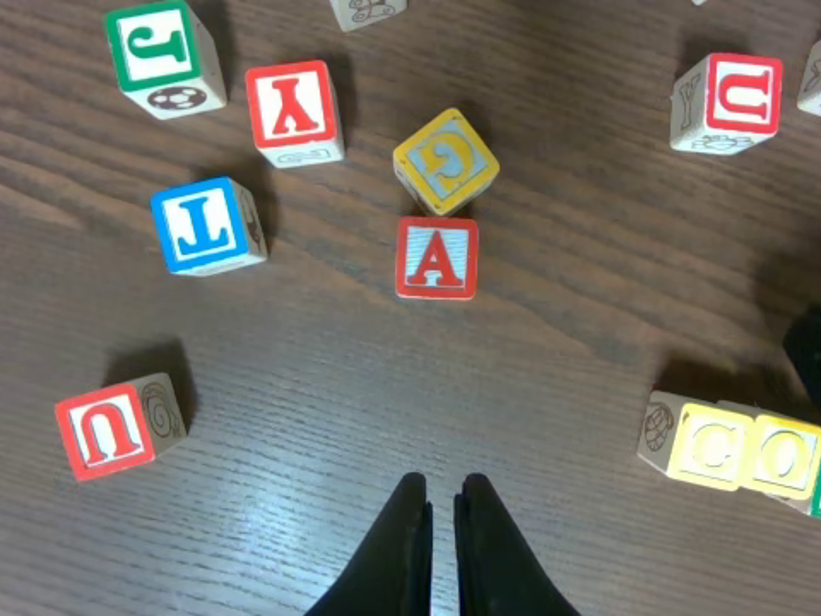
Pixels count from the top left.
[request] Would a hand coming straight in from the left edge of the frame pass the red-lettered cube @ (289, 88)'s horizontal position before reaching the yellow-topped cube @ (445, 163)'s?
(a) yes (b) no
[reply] (a)
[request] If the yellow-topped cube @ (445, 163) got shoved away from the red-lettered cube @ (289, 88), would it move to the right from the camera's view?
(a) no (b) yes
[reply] (b)
